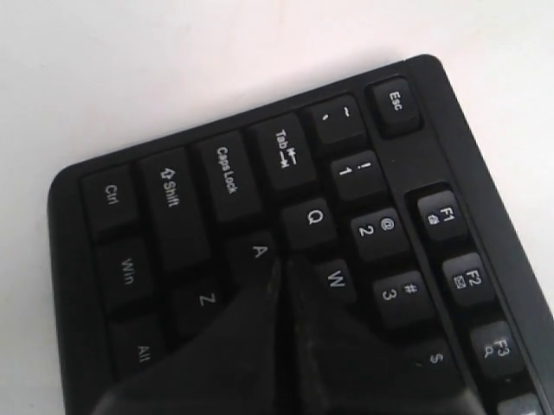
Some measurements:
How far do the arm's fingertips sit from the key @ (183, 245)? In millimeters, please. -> 35
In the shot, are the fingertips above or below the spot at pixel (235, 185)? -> below
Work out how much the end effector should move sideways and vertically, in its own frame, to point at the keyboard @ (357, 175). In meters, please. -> 0.023 to the right and 0.032 up
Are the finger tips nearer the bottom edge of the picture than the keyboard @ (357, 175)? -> yes
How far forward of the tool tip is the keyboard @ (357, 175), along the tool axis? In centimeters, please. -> 2.3
